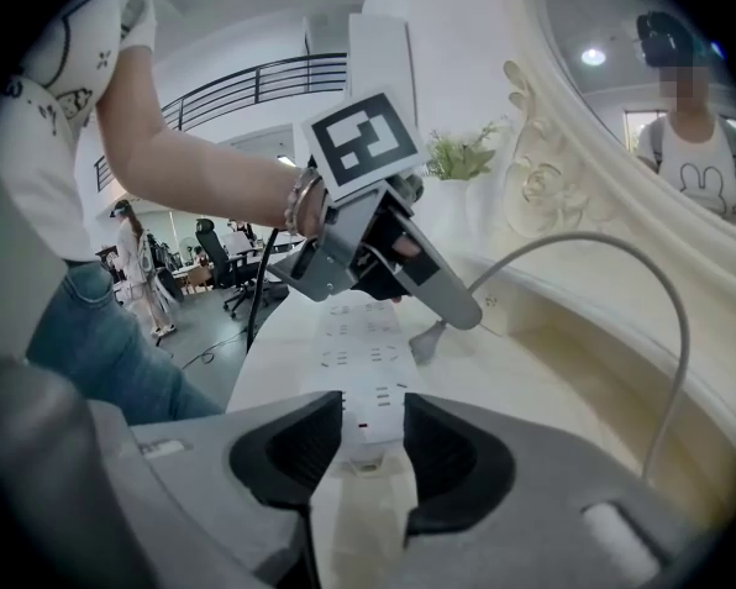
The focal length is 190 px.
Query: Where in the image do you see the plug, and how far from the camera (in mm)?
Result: (427, 341), 208 millimeters
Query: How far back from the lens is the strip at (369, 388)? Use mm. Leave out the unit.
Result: 128
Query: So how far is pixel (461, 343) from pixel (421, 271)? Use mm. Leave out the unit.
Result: 125
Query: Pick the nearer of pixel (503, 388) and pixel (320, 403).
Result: pixel (320, 403)
